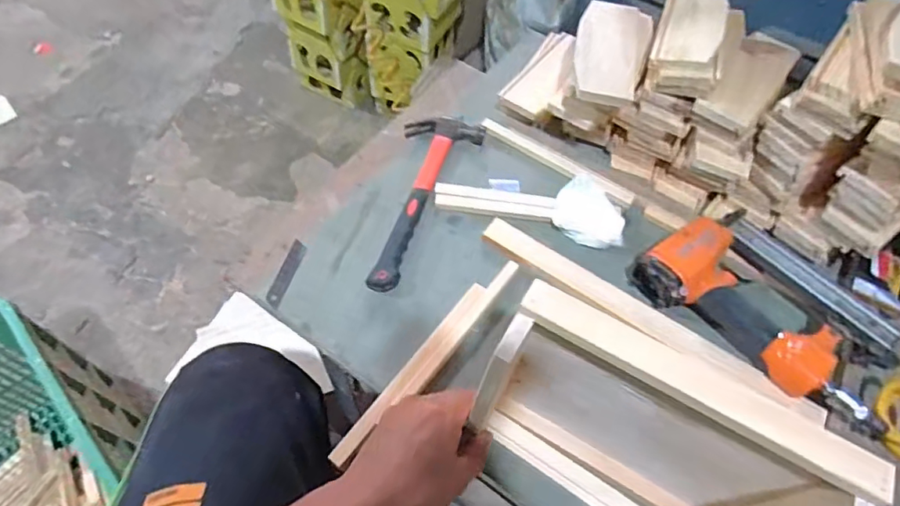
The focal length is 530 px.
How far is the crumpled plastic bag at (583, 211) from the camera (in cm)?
62.6
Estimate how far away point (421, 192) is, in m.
0.630
